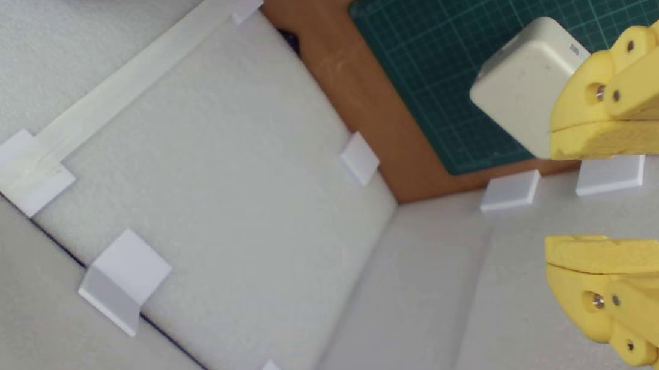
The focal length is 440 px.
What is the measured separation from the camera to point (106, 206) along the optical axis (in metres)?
0.510

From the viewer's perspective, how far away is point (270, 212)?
0.682 m

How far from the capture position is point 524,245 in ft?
2.105

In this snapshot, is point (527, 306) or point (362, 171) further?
point (362, 171)

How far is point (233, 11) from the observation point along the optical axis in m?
0.669

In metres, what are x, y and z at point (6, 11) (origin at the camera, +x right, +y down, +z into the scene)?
(-0.334, -0.180, 0.456)

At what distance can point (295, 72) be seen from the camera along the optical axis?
2.521 ft

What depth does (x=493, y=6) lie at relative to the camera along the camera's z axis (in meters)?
0.590

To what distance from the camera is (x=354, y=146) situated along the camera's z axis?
834 millimetres

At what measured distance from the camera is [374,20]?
2.219 feet

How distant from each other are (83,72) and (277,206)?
31.7cm

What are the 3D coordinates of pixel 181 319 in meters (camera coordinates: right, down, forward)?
(-0.186, 0.170, 0.552)

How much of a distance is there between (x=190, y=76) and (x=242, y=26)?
0.135 m

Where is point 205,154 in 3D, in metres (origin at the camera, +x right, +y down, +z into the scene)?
(-0.173, -0.043, 0.616)

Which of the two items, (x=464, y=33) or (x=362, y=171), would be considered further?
(x=362, y=171)

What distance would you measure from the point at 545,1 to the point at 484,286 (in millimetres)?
369

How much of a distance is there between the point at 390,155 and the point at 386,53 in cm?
20.9

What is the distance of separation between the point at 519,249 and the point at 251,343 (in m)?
0.399

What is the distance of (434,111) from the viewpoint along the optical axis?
2.419 feet

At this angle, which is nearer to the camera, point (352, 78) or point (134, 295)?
point (134, 295)

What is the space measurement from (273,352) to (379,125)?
42.7 cm
